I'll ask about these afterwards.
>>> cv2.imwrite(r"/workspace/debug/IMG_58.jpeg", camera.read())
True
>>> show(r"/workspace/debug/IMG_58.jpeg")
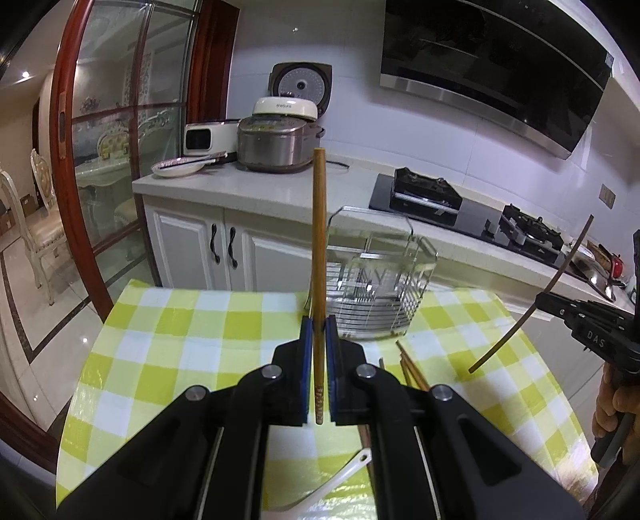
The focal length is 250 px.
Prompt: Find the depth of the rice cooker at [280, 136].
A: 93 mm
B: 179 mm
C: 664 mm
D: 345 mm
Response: C

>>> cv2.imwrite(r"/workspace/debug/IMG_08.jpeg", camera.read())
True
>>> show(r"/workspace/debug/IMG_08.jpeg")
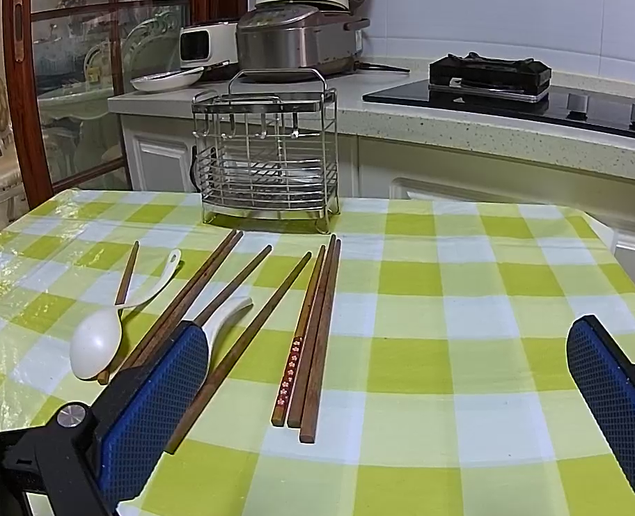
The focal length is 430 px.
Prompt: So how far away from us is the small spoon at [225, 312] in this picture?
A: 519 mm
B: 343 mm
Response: B

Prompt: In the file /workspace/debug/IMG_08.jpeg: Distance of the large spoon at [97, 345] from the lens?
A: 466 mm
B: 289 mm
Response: B

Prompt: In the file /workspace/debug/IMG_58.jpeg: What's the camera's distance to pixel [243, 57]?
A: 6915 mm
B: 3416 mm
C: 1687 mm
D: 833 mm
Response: D

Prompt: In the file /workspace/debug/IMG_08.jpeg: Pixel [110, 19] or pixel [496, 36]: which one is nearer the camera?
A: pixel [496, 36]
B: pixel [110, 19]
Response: A

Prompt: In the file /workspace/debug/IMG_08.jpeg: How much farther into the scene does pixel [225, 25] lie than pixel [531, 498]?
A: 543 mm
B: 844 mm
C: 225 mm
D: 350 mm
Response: B

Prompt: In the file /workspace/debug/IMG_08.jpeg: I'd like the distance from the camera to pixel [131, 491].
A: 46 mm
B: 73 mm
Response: B

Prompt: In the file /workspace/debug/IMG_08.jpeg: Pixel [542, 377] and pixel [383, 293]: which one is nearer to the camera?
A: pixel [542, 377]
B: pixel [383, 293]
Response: A

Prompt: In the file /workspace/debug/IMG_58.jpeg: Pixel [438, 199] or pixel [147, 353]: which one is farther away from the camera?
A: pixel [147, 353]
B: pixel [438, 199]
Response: B

